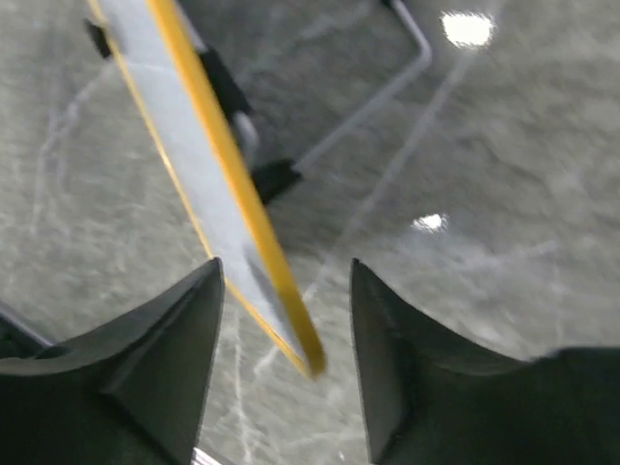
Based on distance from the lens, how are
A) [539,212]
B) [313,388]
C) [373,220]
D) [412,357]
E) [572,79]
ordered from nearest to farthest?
[412,357]
[572,79]
[539,212]
[373,220]
[313,388]

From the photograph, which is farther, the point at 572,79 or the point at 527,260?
the point at 527,260

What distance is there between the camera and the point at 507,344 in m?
0.23

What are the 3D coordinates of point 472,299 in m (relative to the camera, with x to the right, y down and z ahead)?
(0.085, 0.035, 0.238)

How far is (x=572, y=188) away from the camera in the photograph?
20.0 cm

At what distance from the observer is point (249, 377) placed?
13.57 inches

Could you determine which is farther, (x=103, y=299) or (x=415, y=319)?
(x=103, y=299)

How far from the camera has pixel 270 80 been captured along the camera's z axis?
26.2 cm

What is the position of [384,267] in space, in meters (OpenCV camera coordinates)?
(0.043, 0.020, 0.259)

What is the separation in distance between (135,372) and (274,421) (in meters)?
0.30

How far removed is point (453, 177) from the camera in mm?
225

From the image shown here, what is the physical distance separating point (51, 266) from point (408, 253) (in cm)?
38.1

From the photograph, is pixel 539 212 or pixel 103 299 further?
pixel 103 299

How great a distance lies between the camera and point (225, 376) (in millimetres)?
359

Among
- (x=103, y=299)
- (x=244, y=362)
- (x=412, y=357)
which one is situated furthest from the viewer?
(x=103, y=299)

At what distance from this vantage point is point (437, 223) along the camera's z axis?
0.24 meters

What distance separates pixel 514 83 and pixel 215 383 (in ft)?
1.00

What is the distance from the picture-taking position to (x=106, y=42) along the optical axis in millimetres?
285

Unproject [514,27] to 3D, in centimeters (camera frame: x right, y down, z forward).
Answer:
(8.9, -9.0, 19.3)

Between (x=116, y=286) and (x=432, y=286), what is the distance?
0.946ft

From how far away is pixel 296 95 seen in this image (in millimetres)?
256

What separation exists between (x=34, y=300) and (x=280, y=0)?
1.434 feet

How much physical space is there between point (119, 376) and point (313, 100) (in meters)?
0.21
